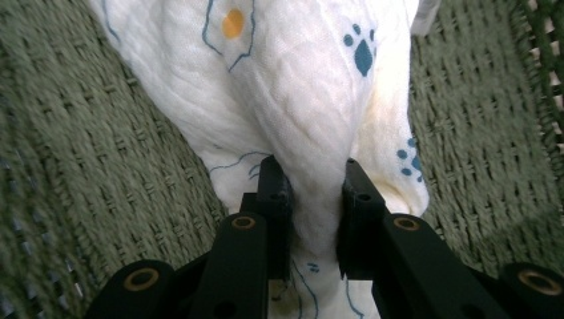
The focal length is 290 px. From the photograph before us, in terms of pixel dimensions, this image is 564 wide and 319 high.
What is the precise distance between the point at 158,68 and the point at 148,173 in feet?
0.22

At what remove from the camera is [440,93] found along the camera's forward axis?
156 millimetres

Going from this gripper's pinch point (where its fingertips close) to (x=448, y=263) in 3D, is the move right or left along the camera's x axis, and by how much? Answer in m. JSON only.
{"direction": "right", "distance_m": 0.023}

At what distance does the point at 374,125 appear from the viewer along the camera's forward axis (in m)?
0.11

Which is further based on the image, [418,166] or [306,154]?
[418,166]

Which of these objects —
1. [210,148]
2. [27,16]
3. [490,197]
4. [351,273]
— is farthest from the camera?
[490,197]

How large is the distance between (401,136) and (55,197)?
0.527 feet

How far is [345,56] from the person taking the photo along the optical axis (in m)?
0.08

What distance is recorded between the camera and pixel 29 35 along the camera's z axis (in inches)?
5.29

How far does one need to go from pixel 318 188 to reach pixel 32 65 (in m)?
0.15

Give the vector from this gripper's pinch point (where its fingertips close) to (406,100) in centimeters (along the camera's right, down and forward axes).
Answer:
(3.9, -3.0, 0.0)

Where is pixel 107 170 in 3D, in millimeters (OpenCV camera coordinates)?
(-86, 6, 142)

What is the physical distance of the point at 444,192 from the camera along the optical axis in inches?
6.33

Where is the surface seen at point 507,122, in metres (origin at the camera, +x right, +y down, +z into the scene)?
(0.128, -0.020, 0.161)

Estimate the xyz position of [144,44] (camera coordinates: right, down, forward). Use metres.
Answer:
(-0.046, -0.039, 0.096)

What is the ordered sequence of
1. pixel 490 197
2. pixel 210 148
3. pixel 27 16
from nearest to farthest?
pixel 210 148
pixel 27 16
pixel 490 197

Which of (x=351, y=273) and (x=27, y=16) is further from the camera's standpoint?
(x=27, y=16)

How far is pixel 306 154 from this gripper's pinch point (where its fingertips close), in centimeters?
3.1

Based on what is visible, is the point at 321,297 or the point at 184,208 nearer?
the point at 321,297

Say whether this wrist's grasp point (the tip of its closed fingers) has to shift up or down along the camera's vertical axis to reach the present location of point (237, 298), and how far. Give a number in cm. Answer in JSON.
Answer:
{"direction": "down", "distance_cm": 1.7}

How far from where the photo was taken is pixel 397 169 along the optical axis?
0.11 metres

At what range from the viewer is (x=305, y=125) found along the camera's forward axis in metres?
0.08

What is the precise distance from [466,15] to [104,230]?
22.0 centimetres

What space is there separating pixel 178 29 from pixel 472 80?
153 mm

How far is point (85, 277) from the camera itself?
143 mm

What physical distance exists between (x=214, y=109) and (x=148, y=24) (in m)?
0.04

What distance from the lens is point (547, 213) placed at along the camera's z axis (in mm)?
167
